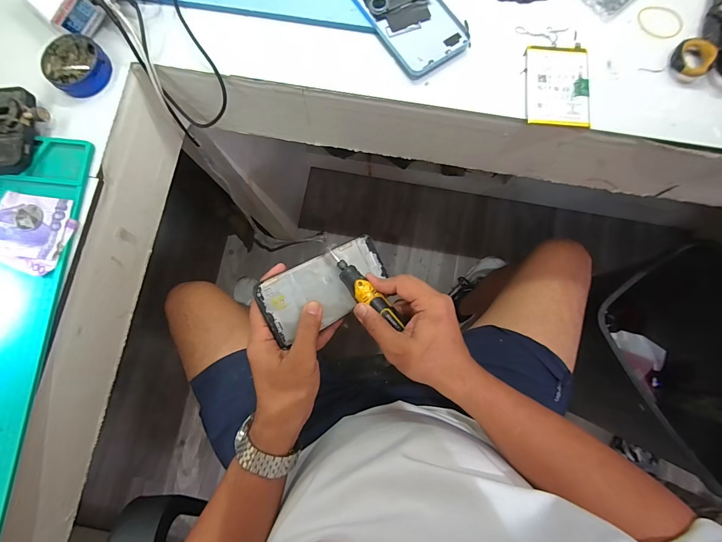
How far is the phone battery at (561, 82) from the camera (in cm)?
36.0
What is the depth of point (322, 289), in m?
0.380
